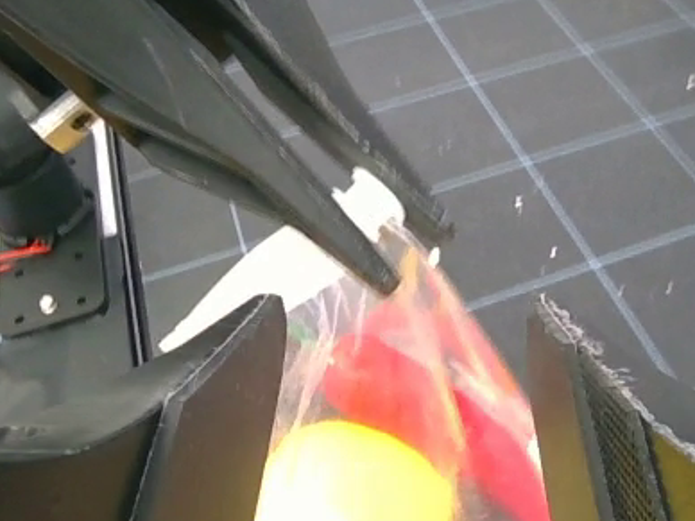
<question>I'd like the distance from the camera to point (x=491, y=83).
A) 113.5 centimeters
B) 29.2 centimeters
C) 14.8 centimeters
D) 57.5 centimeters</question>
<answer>D) 57.5 centimeters</answer>
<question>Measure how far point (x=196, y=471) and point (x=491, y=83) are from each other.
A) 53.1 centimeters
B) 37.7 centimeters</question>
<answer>A) 53.1 centimeters</answer>
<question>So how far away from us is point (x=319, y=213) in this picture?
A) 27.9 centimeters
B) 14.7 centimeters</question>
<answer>B) 14.7 centimeters</answer>
